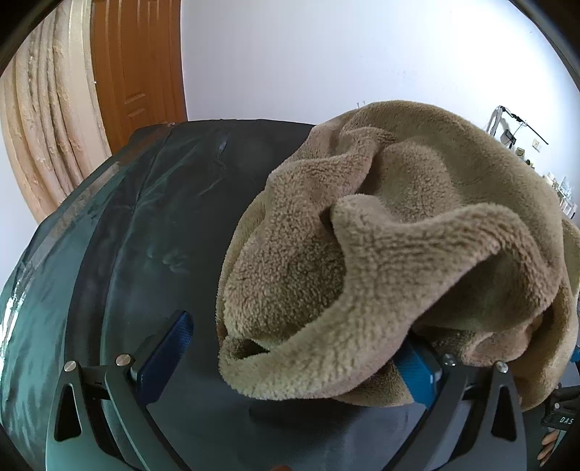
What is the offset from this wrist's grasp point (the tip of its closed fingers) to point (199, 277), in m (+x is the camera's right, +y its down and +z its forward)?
(-0.061, -0.013, 0.019)

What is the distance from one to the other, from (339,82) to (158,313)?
1.531m

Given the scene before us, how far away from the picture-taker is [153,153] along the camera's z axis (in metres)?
0.284

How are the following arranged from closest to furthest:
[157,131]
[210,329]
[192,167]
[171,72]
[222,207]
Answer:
[210,329] → [222,207] → [192,167] → [157,131] → [171,72]

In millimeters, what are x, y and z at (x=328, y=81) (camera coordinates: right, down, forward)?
(271, -1055, 1119)

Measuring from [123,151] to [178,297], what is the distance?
35.0 cm

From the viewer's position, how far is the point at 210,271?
15.3 cm

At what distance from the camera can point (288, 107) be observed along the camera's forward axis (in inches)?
51.07

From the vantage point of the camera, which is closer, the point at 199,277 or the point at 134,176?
the point at 199,277

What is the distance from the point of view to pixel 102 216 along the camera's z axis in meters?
0.187

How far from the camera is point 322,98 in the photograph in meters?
1.217

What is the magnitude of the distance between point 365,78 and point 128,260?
5.061 feet

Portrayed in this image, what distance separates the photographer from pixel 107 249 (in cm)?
15.8

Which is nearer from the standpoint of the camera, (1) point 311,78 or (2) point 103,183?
(2) point 103,183

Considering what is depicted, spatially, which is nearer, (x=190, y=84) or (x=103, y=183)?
(x=103, y=183)

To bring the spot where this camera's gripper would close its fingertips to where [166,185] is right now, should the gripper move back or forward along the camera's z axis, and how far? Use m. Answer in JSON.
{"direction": "forward", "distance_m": 0.091}

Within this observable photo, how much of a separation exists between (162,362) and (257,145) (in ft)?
0.957

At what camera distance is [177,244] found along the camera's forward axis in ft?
0.547

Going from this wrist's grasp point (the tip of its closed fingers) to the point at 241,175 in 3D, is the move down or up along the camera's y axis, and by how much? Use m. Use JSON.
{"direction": "up", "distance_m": 0.114}

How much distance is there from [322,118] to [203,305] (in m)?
1.524

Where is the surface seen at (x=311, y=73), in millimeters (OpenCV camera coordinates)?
(159, -1102, 1092)

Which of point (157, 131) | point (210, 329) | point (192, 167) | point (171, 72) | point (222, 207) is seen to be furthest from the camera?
point (171, 72)

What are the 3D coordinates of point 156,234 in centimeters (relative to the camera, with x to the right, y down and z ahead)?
(-11.4, -1.1, 17.3)

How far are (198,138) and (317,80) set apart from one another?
4.100ft

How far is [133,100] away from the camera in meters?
0.835

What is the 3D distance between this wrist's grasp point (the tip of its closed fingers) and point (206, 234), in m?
0.090

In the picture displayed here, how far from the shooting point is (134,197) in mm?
208
